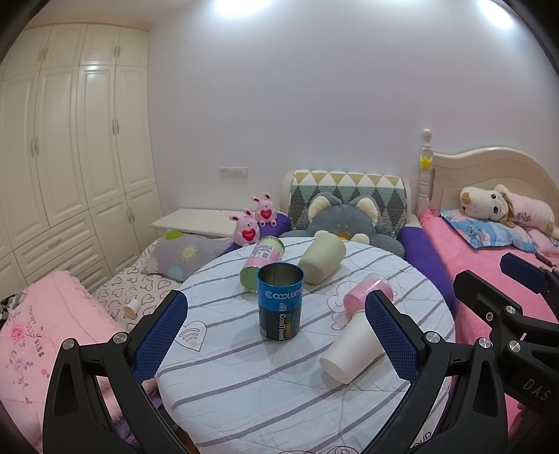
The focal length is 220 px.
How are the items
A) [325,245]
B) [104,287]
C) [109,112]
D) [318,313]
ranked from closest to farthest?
[318,313], [325,245], [104,287], [109,112]

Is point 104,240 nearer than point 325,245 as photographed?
No

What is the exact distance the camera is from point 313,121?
113.5cm

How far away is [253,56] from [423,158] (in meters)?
1.214

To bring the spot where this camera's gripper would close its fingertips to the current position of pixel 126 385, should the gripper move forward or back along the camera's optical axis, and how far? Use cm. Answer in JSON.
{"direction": "back", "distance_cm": 9.1}

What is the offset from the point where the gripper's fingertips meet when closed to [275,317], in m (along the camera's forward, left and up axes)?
(0.141, -0.001, -0.083)

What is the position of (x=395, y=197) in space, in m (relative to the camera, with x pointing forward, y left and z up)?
(0.979, -0.618, 0.161)

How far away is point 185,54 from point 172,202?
133.8 centimetres

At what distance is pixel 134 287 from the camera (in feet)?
3.401

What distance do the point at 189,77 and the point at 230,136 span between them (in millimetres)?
654

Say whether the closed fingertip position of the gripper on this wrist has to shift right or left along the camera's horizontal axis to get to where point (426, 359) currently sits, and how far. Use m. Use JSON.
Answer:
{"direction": "right", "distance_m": 0.053}

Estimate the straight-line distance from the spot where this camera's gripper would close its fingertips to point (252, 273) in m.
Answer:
0.256

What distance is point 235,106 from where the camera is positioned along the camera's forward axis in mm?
1263

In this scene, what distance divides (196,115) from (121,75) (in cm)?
90.3

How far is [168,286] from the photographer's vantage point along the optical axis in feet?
3.443

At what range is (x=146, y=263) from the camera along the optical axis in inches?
49.80

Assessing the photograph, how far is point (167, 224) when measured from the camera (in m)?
1.470

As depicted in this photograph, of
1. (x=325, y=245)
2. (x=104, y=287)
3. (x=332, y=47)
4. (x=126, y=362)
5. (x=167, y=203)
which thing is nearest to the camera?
(x=126, y=362)

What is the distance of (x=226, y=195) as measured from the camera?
1568 millimetres

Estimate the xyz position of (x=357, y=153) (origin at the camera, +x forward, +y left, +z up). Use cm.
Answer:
(112.2, -47.4, 43.3)

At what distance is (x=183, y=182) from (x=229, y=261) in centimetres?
142.5

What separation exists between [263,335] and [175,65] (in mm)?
1971

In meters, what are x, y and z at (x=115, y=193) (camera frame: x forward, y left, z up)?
(1.414, 1.322, 0.298)

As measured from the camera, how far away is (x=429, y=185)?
0.999 meters

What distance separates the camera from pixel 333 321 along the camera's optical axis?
12.52 inches

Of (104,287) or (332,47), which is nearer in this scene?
(332,47)
